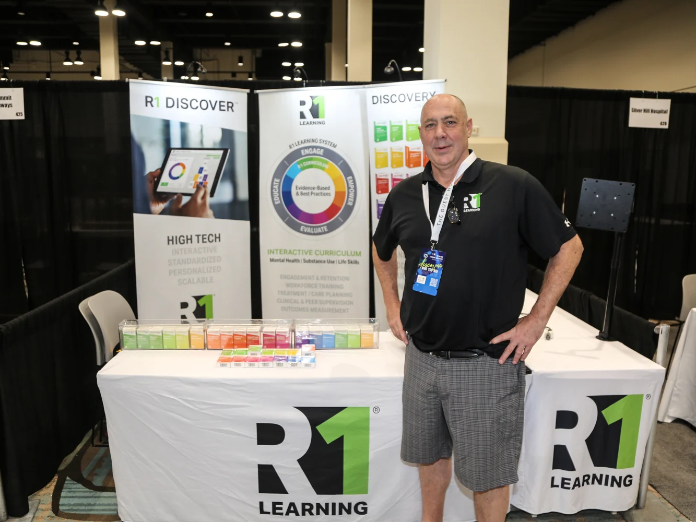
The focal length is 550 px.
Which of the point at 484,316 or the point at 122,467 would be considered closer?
the point at 484,316

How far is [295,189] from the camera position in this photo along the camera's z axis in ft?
11.8

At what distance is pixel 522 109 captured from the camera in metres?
4.82

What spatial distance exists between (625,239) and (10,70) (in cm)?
1584

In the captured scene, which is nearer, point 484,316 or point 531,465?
point 484,316

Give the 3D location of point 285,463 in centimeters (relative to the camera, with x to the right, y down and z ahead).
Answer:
(-24, 78, 210)

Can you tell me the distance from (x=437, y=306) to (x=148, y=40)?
36.5 feet

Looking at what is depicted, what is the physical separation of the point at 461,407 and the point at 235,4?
28.5ft

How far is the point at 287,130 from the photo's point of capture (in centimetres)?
356

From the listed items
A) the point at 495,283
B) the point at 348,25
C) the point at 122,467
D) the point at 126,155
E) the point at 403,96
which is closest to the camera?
the point at 495,283

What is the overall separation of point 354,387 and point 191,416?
640mm

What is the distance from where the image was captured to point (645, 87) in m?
7.23

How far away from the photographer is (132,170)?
3.43 m

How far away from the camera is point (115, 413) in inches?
83.0

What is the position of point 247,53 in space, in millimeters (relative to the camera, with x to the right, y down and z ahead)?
(-2784, -5732, 15048)

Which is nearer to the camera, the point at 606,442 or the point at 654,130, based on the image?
the point at 606,442

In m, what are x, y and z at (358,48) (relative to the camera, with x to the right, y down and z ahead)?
(0.14, -2.90, 7.46)

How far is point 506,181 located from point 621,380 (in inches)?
40.4

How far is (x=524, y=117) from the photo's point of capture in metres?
4.83

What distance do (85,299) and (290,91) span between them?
1.77m

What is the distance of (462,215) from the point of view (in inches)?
65.7

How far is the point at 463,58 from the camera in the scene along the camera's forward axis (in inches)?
134

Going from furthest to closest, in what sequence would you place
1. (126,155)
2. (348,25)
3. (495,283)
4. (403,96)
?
1. (348,25)
2. (126,155)
3. (403,96)
4. (495,283)
